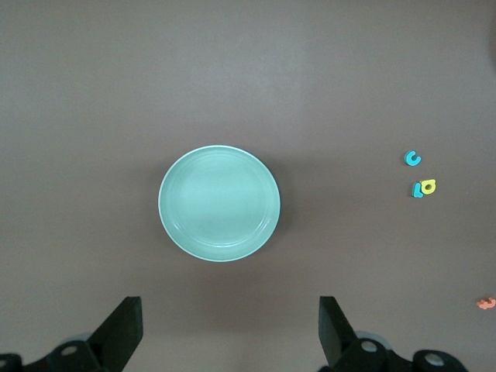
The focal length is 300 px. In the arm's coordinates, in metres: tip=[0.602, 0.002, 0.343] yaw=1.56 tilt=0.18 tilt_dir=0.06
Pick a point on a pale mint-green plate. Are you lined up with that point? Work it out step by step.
Pale mint-green plate: at (219, 201)
Going straight down, the gripper lands at: (241, 171)
Offset right in the image ≈ -0.037 m
Offset up in the image ≈ -0.049 m
Image right, in the arm's axes = (cos(yaw), sin(yaw)) = (cos(1.56), sin(1.56)) = (0.011, 1.000)
Image up, in the arm's axes = (-sin(yaw), cos(yaw)) = (-1.000, 0.011)
Move = offset right × image right + offset up × image up = -0.037 × (0.011, 1.000) + (-0.049) × (-1.000, 0.011) = (0.049, -0.038) m
New position = tip + move = (0.602, 0.002) + (0.049, -0.038) = (0.651, -0.036) m
Length of the move = √(0.049² + (-0.038)²) = 0.062 m
Lined up (within 0.02 m)? 0.062 ≥ 0.02, so no
